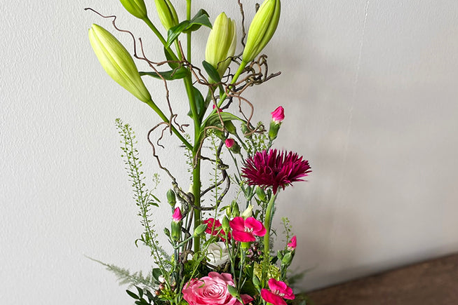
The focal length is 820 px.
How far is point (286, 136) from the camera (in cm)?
112.9
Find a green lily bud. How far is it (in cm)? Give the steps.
Position in the image: (118, 62)
Opposite edges: (91, 26), (148, 102)
Apparent size = √((148 − 91)² + (102 − 26)²) = 95 px
True size ≈ 10.2 cm
Depth = focal length × true size / apparent size = 820 × 10.2 / 95 = 88.0 cm
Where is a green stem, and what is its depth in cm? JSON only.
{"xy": [189, 14], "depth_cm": 92.0}
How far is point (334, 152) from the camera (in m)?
1.184
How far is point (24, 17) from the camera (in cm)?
94.4
